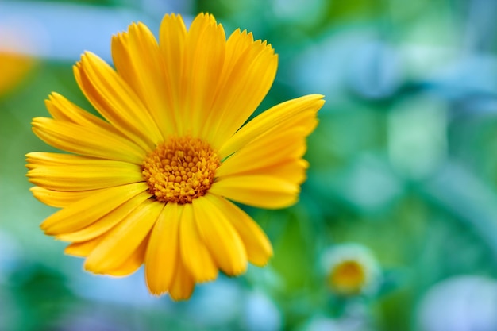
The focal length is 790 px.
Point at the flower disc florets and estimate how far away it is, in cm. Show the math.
Pixel: (180, 170)
Edge pixels: (148, 184), (217, 154)
Apparent size = sqrt((217 - 148)**2 + (184 - 154)**2) = 75 px
Real size ~ 1.6 cm
Distance = focal length * real size / apparent size = 790 * 1.6 / 75 = 16.9 cm
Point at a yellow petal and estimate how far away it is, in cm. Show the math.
Pixel: (200, 72)
Edge pixels: (192, 134), (209, 15)
Apparent size = sqrt((209 - 192)**2 + (134 - 15)**2) = 120 px
Real size ~ 2.5 cm
Distance = focal length * real size / apparent size = 790 * 2.5 / 120 = 16.5 cm
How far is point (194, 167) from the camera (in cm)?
16.5
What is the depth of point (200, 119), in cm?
17.1
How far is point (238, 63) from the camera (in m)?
0.158
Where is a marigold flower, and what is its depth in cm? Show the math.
Pixel: (172, 156)
Edge pixels: (70, 254), (275, 54)
Apparent size = sqrt((275 - 70)**2 + (254 - 54)**2) = 286 px
Real size ~ 5.8 cm
Distance = focal length * real size / apparent size = 790 * 5.8 / 286 = 16.0 cm
